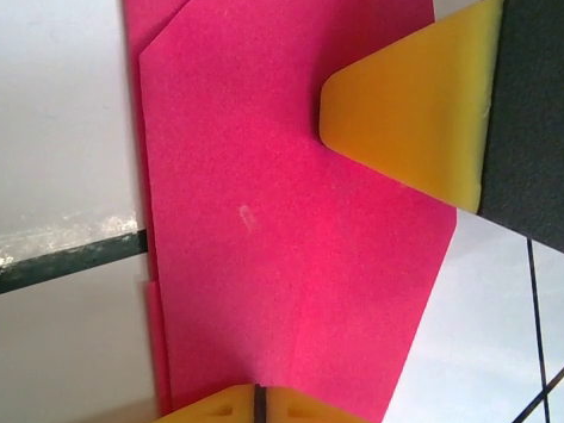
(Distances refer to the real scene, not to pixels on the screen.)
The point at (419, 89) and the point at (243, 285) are 1.9 inches apart.
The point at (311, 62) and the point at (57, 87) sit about 2.2 inches from each other.
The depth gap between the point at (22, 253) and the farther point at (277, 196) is 1.3 inches.
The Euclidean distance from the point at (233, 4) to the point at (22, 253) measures 2.4 inches.
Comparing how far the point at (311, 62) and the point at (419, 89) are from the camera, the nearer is the point at (419, 89).
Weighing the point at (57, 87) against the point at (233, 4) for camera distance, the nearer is the point at (57, 87).
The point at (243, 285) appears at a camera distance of 3.7 inches.
